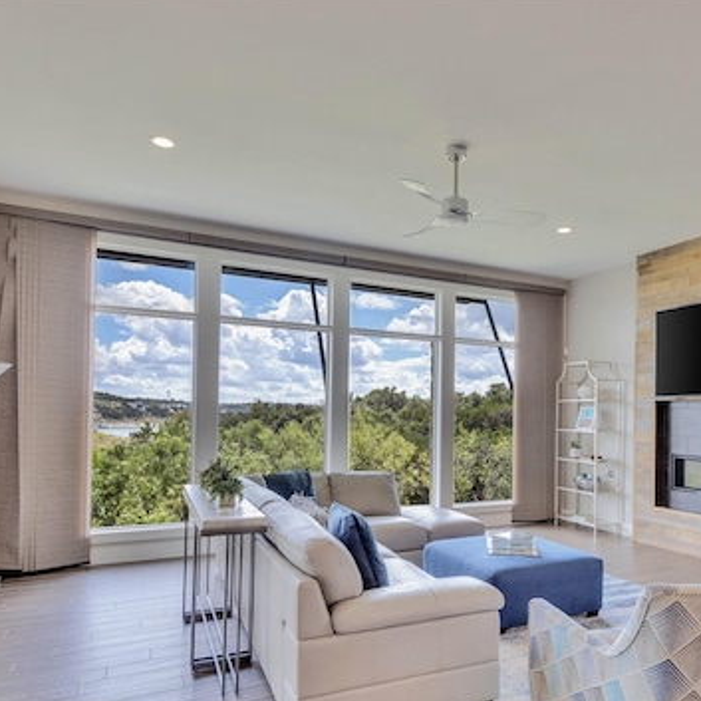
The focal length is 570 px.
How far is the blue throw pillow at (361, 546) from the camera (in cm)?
254.9
